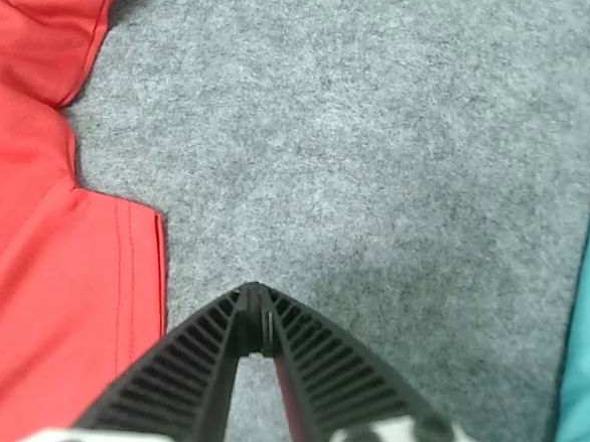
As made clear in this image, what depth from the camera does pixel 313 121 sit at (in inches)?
8.44

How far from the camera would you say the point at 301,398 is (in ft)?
0.288

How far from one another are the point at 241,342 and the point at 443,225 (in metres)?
0.116

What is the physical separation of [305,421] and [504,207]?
0.158 m

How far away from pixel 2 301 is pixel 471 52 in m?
0.241

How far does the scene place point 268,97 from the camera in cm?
21.6

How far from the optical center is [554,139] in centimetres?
21.6

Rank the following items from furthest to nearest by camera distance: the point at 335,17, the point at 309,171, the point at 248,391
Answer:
the point at 335,17 > the point at 309,171 > the point at 248,391

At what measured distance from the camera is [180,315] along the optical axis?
0.606 feet

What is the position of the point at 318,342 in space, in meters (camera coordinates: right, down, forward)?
(0.005, 0.028, 0.106)

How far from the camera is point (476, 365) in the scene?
183 mm

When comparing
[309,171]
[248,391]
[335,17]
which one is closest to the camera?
[248,391]

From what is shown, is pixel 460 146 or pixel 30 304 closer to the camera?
pixel 30 304

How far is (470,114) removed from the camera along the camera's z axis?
0.218 metres

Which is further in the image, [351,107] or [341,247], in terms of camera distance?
[351,107]

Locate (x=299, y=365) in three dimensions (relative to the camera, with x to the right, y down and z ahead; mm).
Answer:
(1, 31, 96)

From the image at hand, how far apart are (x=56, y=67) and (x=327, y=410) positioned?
0.195 m

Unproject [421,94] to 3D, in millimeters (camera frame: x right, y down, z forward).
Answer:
(61, -61, 221)

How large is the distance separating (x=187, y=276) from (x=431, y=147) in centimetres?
12.4

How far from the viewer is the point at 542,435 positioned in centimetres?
17.6

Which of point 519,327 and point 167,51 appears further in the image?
point 167,51

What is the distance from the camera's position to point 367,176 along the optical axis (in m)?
0.206

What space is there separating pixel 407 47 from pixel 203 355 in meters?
0.189
